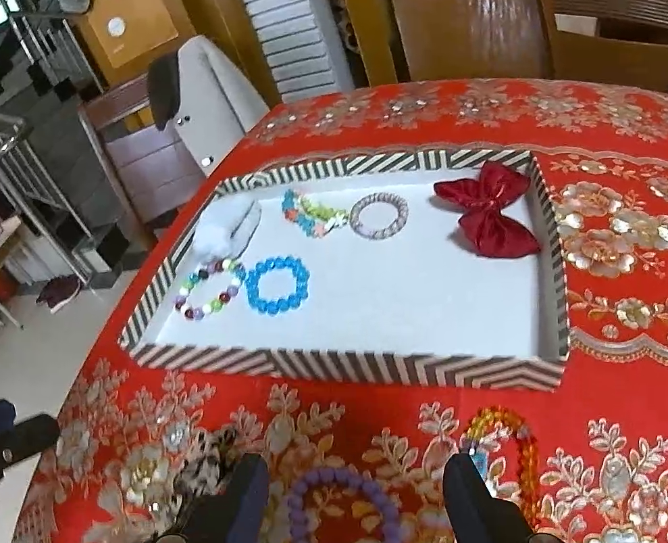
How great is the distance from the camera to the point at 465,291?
28.8cm

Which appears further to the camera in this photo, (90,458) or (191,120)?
(191,120)

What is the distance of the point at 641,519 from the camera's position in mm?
145

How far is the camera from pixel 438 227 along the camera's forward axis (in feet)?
1.137

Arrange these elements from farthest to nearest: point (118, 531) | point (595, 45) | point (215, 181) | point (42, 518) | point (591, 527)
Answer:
point (595, 45)
point (215, 181)
point (42, 518)
point (118, 531)
point (591, 527)

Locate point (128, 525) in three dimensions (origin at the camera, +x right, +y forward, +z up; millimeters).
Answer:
(-147, 224, -168)

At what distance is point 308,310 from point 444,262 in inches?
4.38

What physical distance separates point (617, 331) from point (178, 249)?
37.8 centimetres

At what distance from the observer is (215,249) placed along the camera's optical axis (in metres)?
0.378

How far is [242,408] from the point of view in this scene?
0.891ft

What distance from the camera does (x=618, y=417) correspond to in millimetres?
191

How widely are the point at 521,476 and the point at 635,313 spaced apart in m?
0.149

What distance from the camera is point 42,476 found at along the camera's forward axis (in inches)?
10.90

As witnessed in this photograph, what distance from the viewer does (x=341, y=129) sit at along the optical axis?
22.04 inches

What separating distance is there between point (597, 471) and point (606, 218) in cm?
22.8

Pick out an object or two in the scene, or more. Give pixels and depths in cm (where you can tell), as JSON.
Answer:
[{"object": "multicoloured bead bracelet", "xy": [209, 293]}, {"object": "red bow", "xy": [487, 211], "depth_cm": 31.5}, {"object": "silver bracelet", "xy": [377, 215]}, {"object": "striped-rim tray", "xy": [346, 367], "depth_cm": 24.5}, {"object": "purple bead bracelet", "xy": [344, 526]}, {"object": "colourful bracelet", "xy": [501, 440]}]

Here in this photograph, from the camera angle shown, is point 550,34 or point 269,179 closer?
point 269,179

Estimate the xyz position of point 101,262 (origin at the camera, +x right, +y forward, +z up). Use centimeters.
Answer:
(-126.6, 204.3, 10.3)
